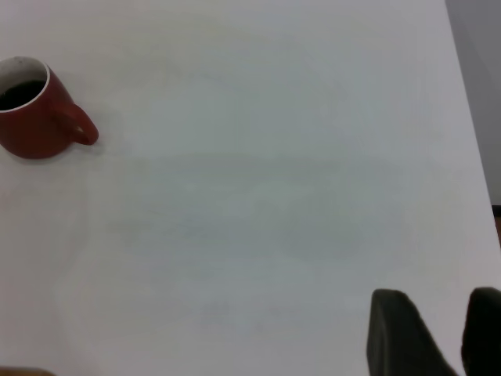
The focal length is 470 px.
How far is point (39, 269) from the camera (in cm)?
48.8
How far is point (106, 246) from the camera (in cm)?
50.2
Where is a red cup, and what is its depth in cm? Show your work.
Location: (39, 128)
Opposite edges: (49, 67), (49, 157)
Size in the image = 157 − 67 = 90 px
True size ≈ 10.5 cm
Distance from the camera = focal length × true size / size in the image = 470 × 10.5 / 90 = 54.8 cm
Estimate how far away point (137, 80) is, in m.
0.610
